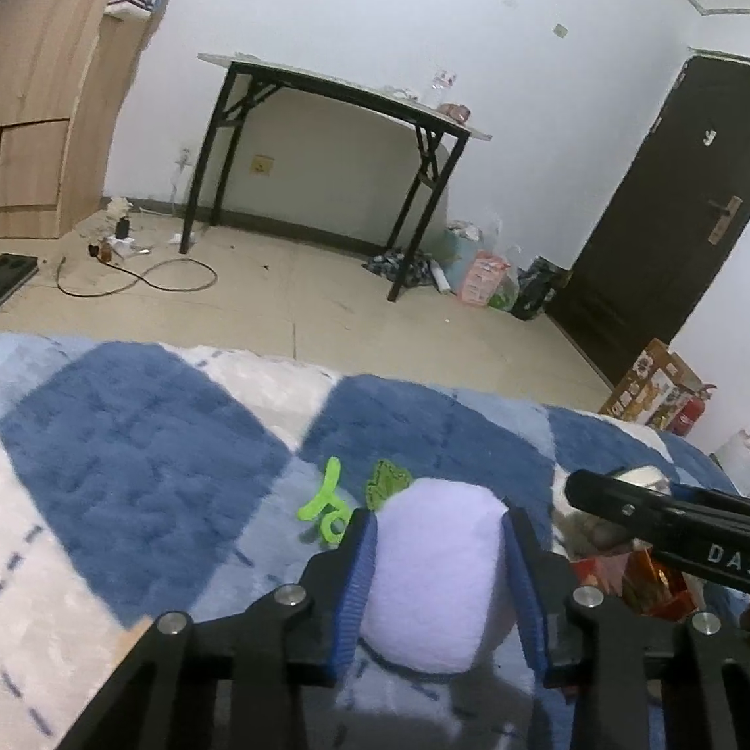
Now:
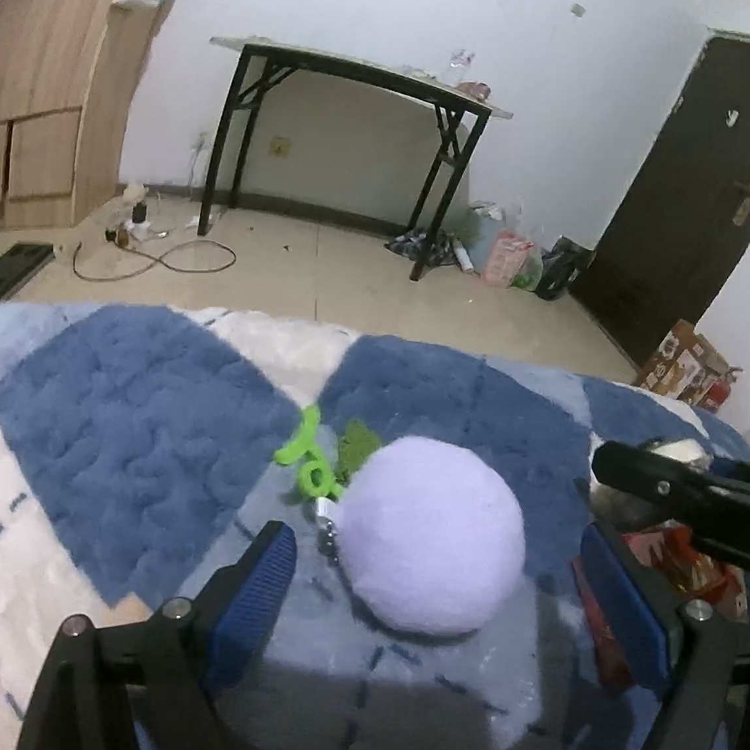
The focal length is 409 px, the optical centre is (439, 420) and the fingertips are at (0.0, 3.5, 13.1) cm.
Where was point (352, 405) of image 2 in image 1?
[334, 444]
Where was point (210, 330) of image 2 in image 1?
[202, 372]
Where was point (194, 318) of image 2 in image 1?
[187, 359]
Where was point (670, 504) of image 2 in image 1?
[634, 524]
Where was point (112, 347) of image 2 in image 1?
[112, 386]
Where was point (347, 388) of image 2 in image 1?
[330, 429]
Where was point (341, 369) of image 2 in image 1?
[323, 410]
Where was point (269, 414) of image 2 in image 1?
[260, 453]
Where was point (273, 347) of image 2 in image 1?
[261, 389]
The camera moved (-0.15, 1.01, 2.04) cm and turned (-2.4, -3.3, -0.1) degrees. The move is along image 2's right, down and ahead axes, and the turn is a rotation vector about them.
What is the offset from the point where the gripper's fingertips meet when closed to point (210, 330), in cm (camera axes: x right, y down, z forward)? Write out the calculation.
Match in image 1: (202, 372)
Lens distortion: too large to triangulate
Depth ~ 16.1 cm
Right of the camera ~ -10.4 cm
Down from the camera ~ -4.1 cm
Offset = (right, down, depth) - fingertips = (-10.4, -4.1, 16.1) - (0.0, 3.5, 13.1) = (-10.4, -7.6, 3.0) cm
Between the fingers? no
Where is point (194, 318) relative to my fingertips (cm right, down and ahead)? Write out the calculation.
Match in image 1: (187, 359)
Lens distortion: too large to triangulate
Depth ~ 16.2 cm
Right of the camera ~ -11.5 cm
Down from the camera ~ -4.8 cm
Offset = (right, down, depth) - fingertips = (-11.5, -4.8, 16.2) - (0.0, 3.5, 13.1) = (-11.5, -8.3, 3.1) cm
Between the fingers? no
